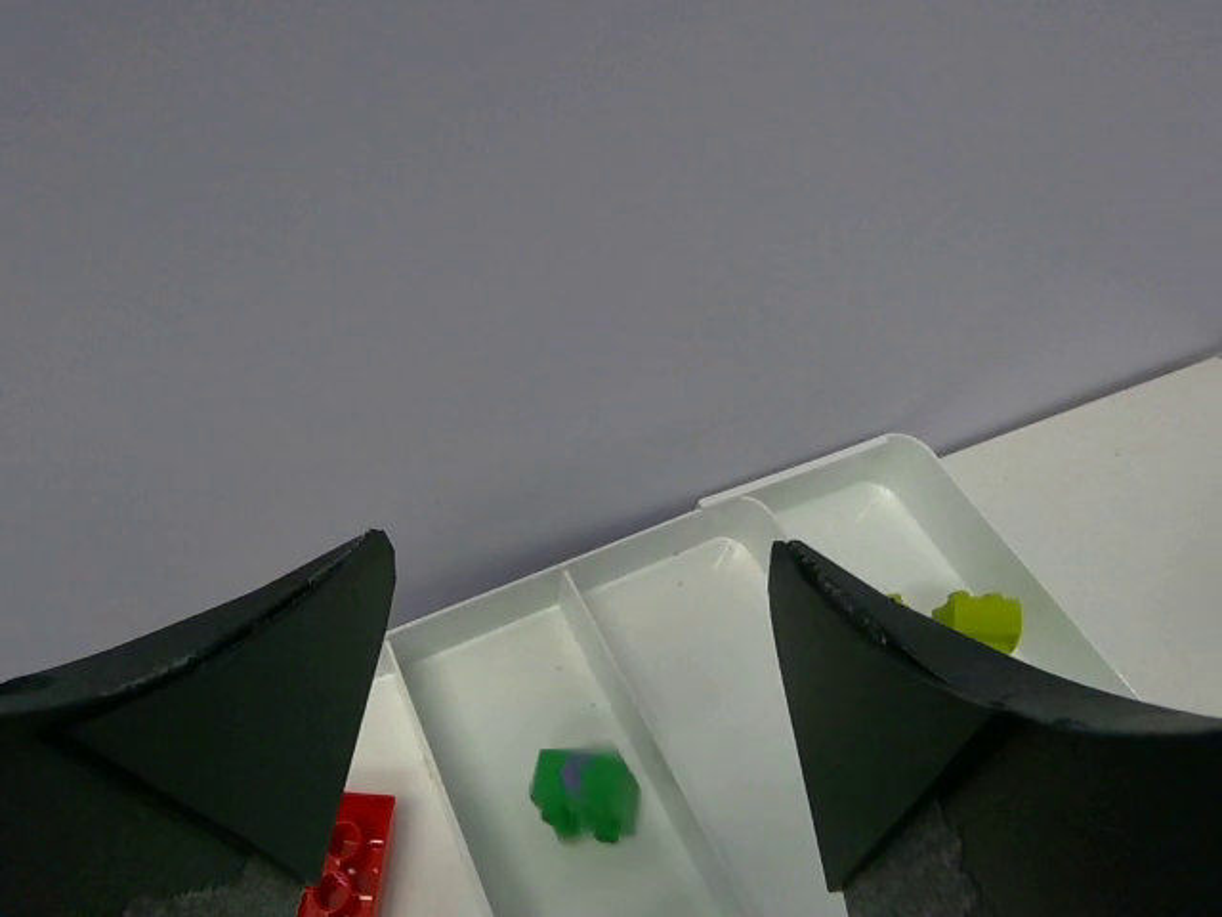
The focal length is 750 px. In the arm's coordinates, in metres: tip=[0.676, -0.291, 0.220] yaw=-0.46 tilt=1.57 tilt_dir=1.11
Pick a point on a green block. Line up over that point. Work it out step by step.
Green block: at (583, 791)
Going straight down, the gripper lands at: (537, 807)
Gap right in the image ≈ 0.017 m
Gap up in the image ≈ 0.004 m
Image right, in the arm's axes = (cos(yaw), sin(yaw)) = (cos(-0.46), sin(-0.46)) = (0.896, -0.444)
Image up, in the arm's axes = (-sin(yaw), cos(yaw)) = (0.444, 0.896)
Move = gap right × image right + gap up × image up = 0.017 × (0.896, -0.444) + 0.004 × (0.444, 0.896) = (0.017, -0.004) m
New position = tip + move = (0.676, -0.291) + (0.017, -0.004) = (0.693, -0.295) m
Length of the move = √(0.017² + (-0.004)²) = 0.017 m
Lined up to begin with (within 0.02 m)? 0.017 < 0.02, so yes
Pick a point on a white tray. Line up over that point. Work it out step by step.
White tray: at (634, 648)
Going straight down, the gripper lands at: (537, 807)
Gap right in the image ≈ 0.040 m
Gap up in the image ≈ 0.072 m
Image right, in the arm's axes = (cos(yaw), sin(yaw)) = (cos(-0.46), sin(-0.46)) = (0.896, -0.444)
Image up, in the arm's axes = (-sin(yaw), cos(yaw)) = (0.444, 0.896)
Move = gap right × image right + gap up × image up = 0.040 × (0.896, -0.444) + 0.072 × (0.444, 0.896) = (0.068, 0.047) m
New position = tip + move = (0.676, -0.291) + (0.068, 0.047) = (0.744, -0.244) m
Length of the move = √(0.068² + 0.047²) = 0.083 m
Lined up to begin with (within 0.02 m)? 0.083 ≥ 0.02, so no
